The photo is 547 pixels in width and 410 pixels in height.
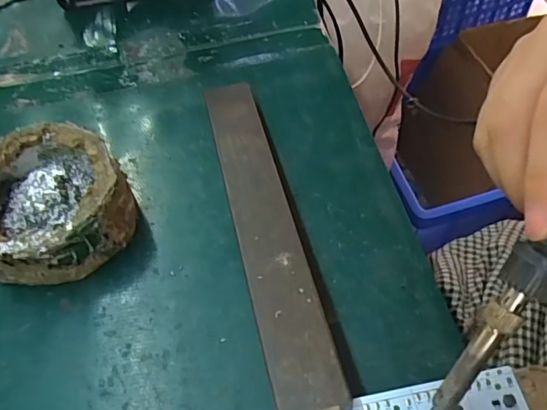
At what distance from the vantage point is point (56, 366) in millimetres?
242

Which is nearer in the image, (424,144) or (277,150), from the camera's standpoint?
(277,150)

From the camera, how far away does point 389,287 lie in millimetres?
253

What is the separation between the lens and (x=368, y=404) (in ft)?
0.673

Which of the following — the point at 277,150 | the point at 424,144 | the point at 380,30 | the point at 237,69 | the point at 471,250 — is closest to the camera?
the point at 277,150

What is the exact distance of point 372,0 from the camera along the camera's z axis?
2.225ft

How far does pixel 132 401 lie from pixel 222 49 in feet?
0.806

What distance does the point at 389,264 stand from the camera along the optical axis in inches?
10.24

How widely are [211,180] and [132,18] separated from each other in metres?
0.180

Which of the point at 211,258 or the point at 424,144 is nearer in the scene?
the point at 211,258

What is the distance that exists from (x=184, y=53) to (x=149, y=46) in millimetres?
29

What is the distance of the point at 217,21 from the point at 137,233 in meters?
0.191

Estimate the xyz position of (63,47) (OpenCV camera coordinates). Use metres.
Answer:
(-0.159, -0.119, 0.377)

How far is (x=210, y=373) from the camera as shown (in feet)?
0.773

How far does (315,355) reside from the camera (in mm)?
205

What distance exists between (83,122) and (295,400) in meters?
0.235

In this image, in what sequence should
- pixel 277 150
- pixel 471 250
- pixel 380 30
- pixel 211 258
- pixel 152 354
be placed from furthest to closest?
pixel 380 30 > pixel 471 250 > pixel 277 150 > pixel 211 258 > pixel 152 354

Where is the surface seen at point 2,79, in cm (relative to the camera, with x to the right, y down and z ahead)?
(-19.6, -9.1, 36.2)

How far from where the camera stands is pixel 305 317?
21.5 centimetres

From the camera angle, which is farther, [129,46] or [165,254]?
[129,46]

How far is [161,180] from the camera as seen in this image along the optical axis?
303 mm

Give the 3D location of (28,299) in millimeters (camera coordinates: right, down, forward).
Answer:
(-129, 50, 264)

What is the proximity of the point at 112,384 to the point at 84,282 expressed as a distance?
0.194 feet
